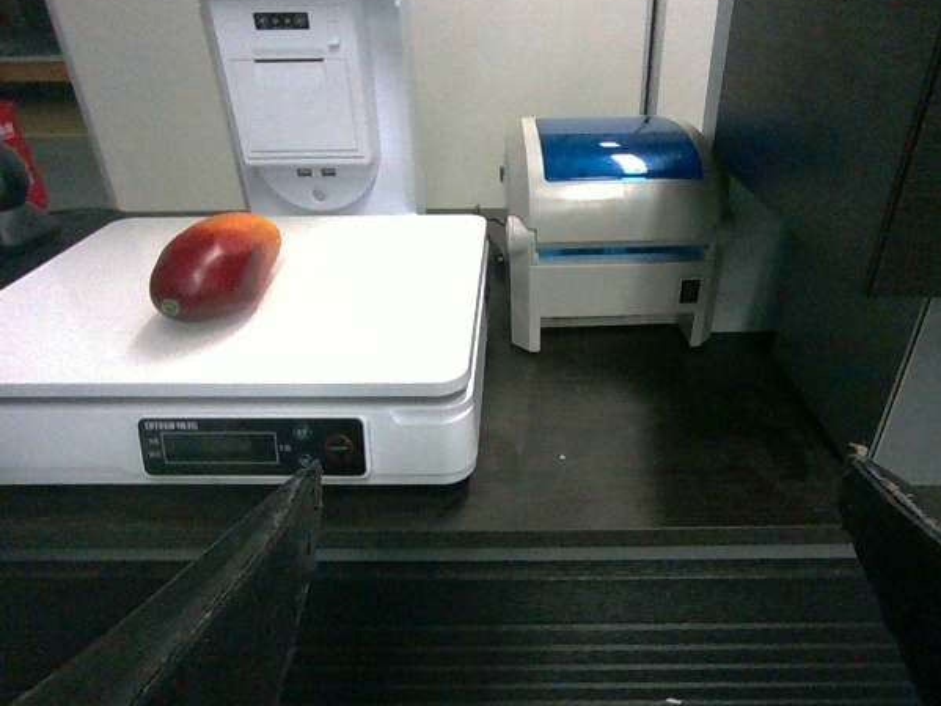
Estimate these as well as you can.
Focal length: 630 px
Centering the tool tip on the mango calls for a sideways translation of 20 centimeters to the left.
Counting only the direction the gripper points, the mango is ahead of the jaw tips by 27 centimeters.
